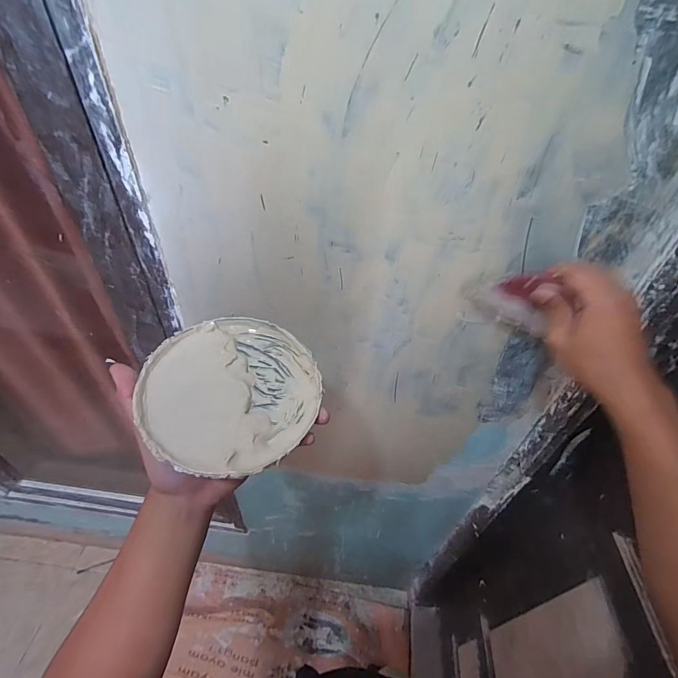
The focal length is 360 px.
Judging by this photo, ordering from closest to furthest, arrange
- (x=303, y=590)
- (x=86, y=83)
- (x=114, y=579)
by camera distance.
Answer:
(x=114, y=579)
(x=86, y=83)
(x=303, y=590)

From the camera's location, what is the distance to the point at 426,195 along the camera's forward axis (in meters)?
0.37

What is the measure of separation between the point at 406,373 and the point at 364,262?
204mm

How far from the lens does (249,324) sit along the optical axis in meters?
0.36

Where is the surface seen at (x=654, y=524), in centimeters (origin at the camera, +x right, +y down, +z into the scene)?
(27.0, 15.9, 30.8)

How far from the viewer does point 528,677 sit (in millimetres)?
684

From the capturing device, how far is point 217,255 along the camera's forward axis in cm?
45.2

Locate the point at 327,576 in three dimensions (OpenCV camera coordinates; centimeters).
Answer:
(-4.2, 84.3, 127.6)

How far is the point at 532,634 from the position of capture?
27.07 inches

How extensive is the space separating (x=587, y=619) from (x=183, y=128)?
86.7 cm

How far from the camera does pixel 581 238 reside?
1.256 feet

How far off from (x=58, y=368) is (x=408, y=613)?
145.6 cm

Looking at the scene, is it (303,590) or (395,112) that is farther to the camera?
(303,590)

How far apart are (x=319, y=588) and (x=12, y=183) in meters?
1.44

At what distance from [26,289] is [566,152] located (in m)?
1.22

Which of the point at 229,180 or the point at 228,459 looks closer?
the point at 228,459

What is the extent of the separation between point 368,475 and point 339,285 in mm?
478

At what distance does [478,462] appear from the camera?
69.8 cm

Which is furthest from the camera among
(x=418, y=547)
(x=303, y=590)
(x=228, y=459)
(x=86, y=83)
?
(x=303, y=590)

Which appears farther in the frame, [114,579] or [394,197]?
[394,197]

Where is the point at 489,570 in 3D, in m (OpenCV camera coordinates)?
(0.365, 0.563, 0.874)

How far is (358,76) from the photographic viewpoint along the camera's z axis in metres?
0.31

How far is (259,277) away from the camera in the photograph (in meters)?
0.47
